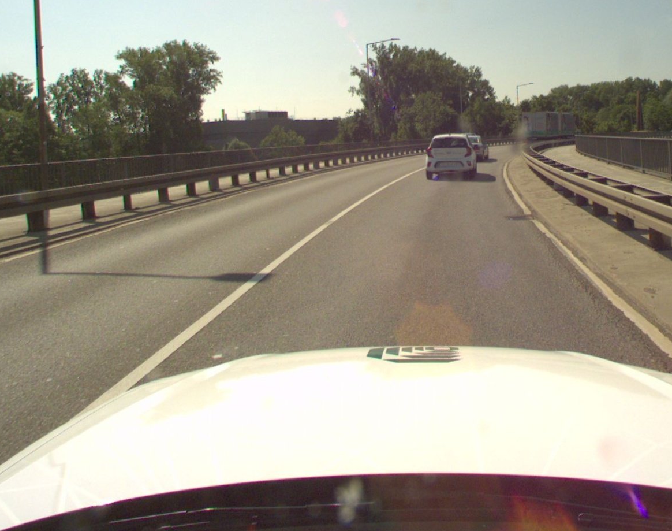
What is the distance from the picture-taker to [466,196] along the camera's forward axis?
1321 cm

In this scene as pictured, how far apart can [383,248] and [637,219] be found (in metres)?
3.21

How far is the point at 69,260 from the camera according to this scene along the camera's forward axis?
792cm

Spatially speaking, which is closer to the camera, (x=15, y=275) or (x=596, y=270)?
(x=596, y=270)

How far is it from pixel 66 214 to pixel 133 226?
9.15 feet

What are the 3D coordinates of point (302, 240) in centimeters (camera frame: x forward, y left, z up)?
(842, 46, 38)

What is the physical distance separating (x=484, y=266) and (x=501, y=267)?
195 mm

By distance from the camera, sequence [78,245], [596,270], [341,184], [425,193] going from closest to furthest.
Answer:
1. [596,270]
2. [78,245]
3. [425,193]
4. [341,184]

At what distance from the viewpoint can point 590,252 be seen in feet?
21.5

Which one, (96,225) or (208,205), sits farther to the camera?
(208,205)

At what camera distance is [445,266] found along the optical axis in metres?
6.43

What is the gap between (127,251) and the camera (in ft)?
26.9

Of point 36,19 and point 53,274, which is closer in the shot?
point 53,274

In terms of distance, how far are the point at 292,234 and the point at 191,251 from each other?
158 cm

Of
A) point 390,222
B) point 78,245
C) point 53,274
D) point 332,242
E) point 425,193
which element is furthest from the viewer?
point 425,193

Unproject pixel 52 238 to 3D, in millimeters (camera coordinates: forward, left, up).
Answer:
(9211, 4232, 467)

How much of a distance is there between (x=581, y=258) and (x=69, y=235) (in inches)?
302

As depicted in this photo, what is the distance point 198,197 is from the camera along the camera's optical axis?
14462 mm

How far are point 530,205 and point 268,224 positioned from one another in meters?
5.19

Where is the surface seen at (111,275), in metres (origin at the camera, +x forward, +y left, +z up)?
(6.85, 2.47, -0.06)

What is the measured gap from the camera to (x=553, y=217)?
9088mm

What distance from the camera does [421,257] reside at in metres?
7.01

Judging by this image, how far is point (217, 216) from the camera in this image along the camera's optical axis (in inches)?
448
